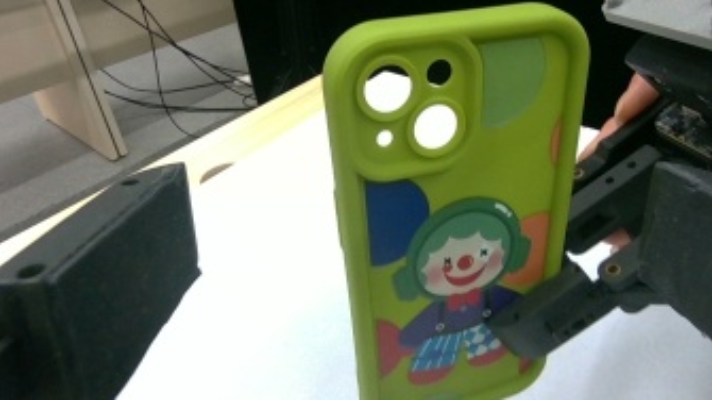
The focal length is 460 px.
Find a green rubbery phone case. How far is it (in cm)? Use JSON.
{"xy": [421, 203], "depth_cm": 13.6}
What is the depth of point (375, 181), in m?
0.128
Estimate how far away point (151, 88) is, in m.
2.027
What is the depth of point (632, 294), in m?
0.148
